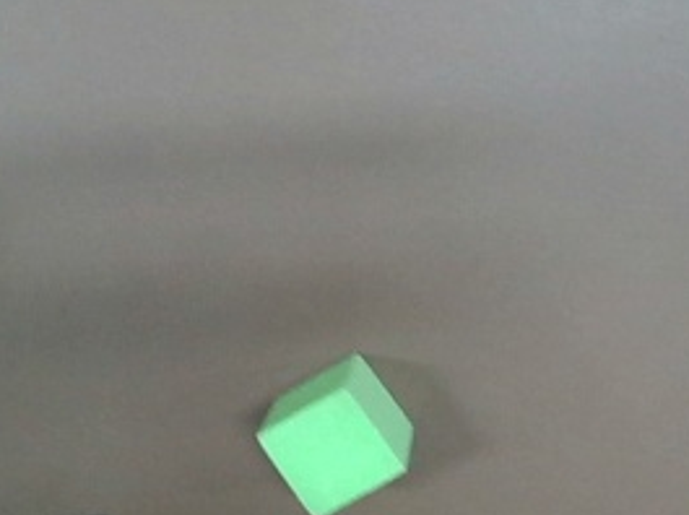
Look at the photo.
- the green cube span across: 7.7 cm
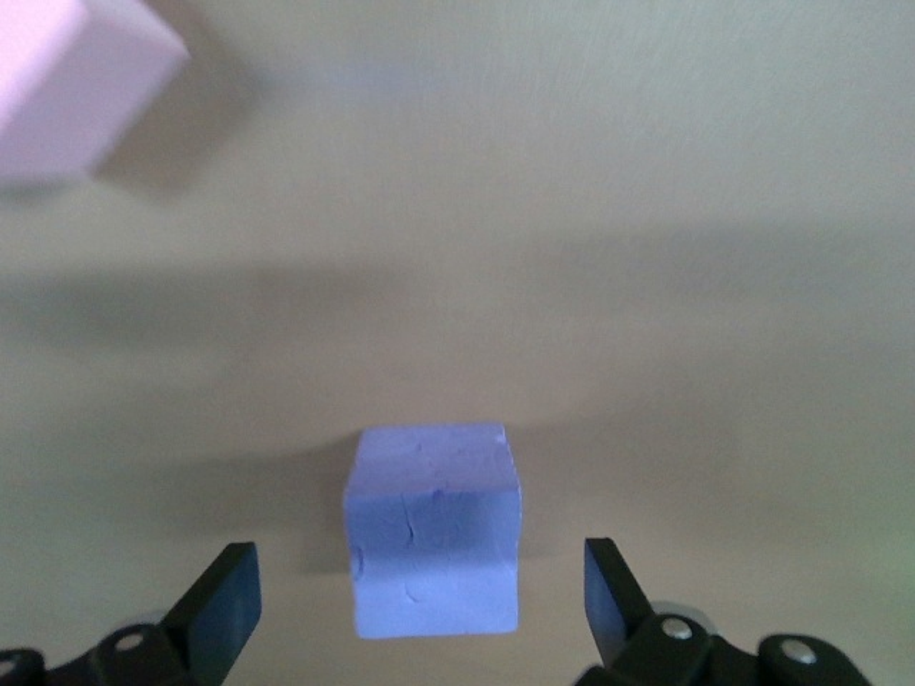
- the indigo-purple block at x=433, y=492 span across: 5.5 cm
